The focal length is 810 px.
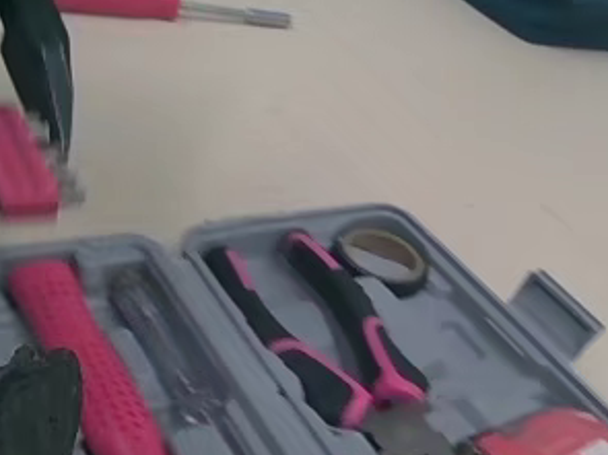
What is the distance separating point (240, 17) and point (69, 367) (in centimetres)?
51.8

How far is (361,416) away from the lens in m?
0.274

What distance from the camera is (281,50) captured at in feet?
1.856

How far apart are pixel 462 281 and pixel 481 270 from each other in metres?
0.053

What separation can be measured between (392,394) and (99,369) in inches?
3.94

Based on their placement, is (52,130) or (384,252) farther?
(384,252)

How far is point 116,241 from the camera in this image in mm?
309

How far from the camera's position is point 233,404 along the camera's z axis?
0.868 ft

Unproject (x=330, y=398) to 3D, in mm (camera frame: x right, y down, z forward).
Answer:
(9, 59, 279)

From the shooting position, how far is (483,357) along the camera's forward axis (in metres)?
0.322

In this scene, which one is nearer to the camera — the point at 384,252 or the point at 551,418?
the point at 551,418

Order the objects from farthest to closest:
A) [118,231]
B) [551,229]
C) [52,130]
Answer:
[551,229] → [118,231] → [52,130]

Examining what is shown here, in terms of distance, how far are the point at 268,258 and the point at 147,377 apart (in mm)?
93

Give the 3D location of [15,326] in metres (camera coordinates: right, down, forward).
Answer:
(-0.099, 0.034, 0.279)

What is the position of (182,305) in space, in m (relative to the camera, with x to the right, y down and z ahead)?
(-0.044, 0.028, 0.294)

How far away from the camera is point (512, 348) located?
327 mm

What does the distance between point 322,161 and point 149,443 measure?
243 millimetres

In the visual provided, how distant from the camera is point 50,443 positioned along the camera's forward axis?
0.286ft

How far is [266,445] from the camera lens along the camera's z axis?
0.253 metres

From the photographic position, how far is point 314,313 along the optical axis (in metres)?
0.325

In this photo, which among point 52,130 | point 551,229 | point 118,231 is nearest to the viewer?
point 52,130

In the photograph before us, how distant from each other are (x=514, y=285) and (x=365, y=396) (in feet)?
0.509
